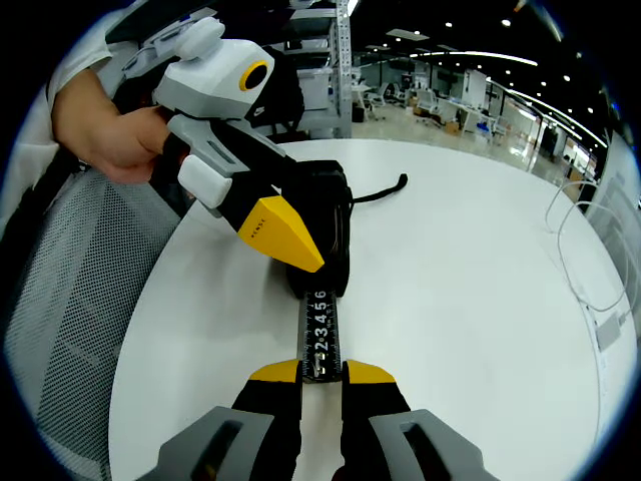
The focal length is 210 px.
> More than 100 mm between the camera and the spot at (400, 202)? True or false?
true
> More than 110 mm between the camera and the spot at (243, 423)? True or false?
false
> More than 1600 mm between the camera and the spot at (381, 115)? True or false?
true
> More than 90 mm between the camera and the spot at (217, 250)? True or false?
true
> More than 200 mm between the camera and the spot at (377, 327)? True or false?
false
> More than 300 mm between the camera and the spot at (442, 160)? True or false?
true
